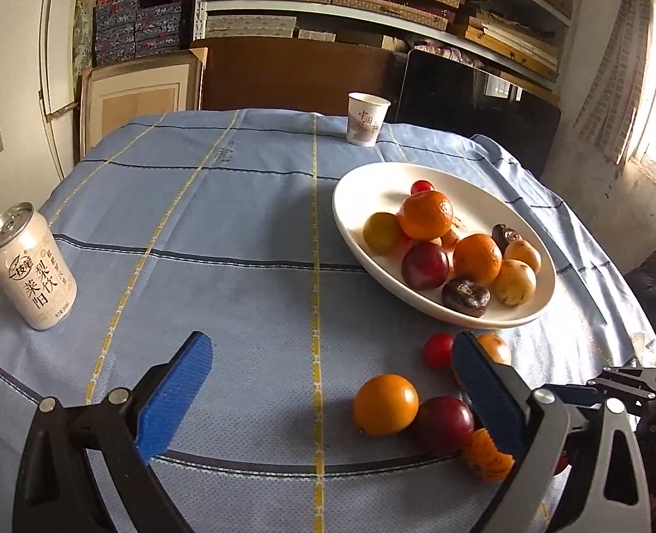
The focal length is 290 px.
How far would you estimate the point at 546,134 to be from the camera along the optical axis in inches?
45.19

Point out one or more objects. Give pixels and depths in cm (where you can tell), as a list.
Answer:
- white drink can (32, 268)
- paper cup (367, 119): 43.6 cm
- yellow-orange fruit (386, 404): 14.4 cm
- small red tomato (436, 350): 18.8 cm
- dark plum (446, 423): 14.0 cm
- white oval plate (360, 192): 31.2 cm

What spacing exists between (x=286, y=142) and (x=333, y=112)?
0.87 m

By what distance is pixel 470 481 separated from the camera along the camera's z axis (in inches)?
5.31

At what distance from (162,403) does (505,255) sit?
307mm

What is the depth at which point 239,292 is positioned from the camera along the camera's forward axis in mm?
222

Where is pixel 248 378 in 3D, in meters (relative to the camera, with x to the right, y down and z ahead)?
(-0.051, 0.073, 0.176)

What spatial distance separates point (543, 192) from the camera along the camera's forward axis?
47.2cm

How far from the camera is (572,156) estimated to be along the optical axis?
1.11 m

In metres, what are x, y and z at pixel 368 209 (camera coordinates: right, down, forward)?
(0.044, -0.061, 0.311)

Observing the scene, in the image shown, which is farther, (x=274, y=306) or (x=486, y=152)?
(x=486, y=152)

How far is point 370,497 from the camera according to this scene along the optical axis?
0.13m

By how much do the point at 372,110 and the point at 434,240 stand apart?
290 millimetres

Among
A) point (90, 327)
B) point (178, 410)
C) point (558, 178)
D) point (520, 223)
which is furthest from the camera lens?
point (558, 178)

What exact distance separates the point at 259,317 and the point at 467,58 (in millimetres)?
1586

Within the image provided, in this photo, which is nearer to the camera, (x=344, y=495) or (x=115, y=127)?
(x=344, y=495)

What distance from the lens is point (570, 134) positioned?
108.4cm

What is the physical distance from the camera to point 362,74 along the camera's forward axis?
1.06 metres
